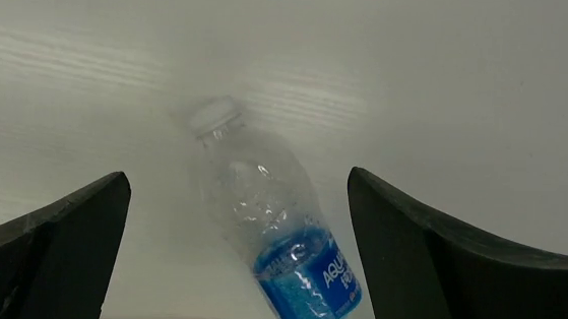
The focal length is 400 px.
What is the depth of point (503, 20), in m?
0.30
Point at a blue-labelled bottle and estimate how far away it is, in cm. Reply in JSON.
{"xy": [257, 191], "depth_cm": 28.6}
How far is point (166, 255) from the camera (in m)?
0.28
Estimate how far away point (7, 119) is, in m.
0.27
